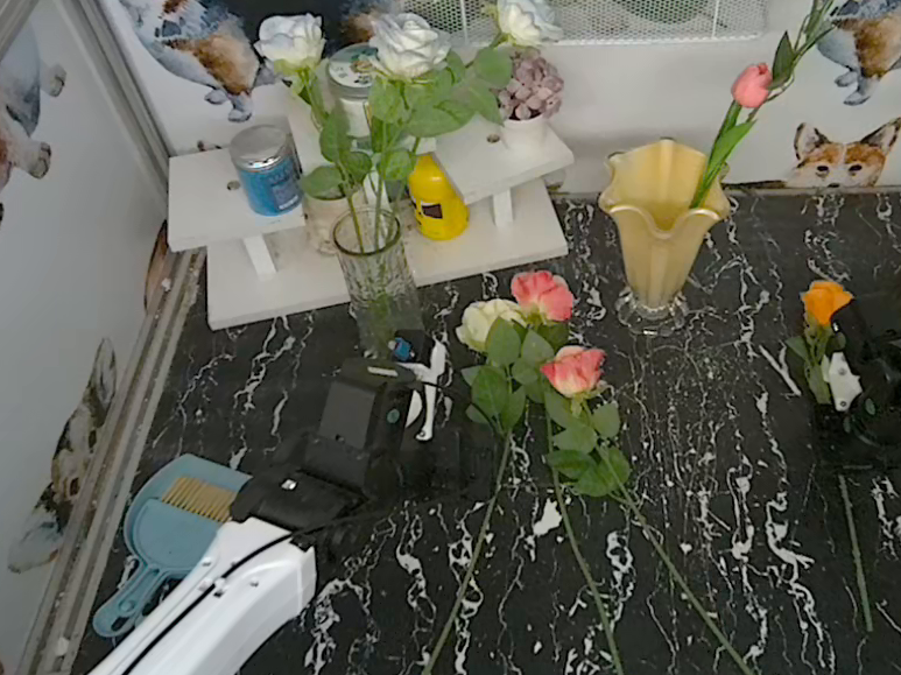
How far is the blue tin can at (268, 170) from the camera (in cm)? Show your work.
Endpoints: (255, 123), (282, 217)
Actual size ≈ 11.0 cm
Apparent size = √((282 − 255)² + (217 − 123)²) = 98 px
Focal length ≈ 870 px
Distance from the camera = focal length × actual size ÷ apparent size = 870 × 11.0 ÷ 98 = 97.7 cm
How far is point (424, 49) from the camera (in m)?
0.814
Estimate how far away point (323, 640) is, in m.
0.852
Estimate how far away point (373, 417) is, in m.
0.642
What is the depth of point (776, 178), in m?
1.273
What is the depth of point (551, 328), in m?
1.086
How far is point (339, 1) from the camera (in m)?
1.044
